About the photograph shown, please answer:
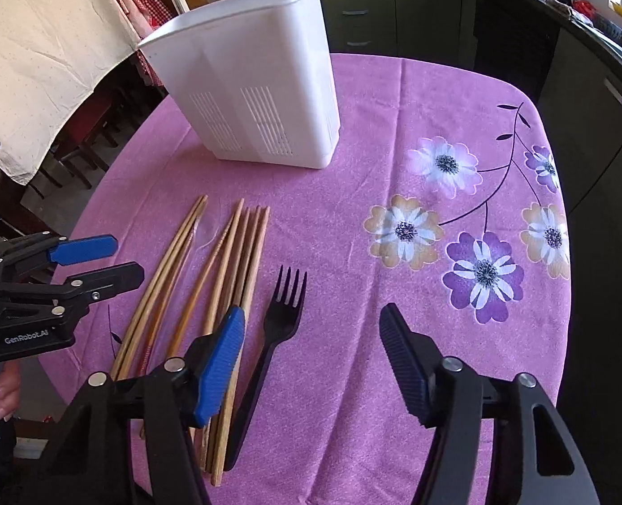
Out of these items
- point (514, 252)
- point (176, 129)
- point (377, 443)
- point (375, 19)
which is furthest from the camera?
point (375, 19)

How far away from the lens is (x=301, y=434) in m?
0.159

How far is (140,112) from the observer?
1.761 m

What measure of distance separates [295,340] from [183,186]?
0.207 metres

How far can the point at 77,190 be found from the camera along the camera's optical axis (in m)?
1.598

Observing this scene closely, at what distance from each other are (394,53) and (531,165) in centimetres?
165.2

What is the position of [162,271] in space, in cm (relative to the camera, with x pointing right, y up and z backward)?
(-13.9, -1.9, -23.3)

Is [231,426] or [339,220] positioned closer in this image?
[231,426]

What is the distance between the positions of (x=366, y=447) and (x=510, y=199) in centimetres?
23.3

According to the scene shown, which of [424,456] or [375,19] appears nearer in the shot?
[424,456]

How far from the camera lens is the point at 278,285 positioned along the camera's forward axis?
201 mm

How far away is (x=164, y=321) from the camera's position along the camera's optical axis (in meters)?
0.213

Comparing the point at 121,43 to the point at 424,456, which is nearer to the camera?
the point at 424,456

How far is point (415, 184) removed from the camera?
8.72 inches

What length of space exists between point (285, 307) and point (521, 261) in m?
0.191

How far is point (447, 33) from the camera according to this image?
3.629 ft

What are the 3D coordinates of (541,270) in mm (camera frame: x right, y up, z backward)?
(189, -17, -167)

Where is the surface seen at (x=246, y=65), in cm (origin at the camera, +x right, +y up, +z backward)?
(-4.3, 12.3, -14.9)

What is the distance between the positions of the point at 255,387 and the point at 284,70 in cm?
21.4

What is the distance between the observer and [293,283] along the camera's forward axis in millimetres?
197

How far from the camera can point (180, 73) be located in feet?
0.535

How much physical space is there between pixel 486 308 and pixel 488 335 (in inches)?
0.80

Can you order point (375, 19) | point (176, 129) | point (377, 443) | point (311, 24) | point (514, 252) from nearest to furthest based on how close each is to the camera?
point (311, 24) < point (377, 443) < point (514, 252) < point (176, 129) < point (375, 19)
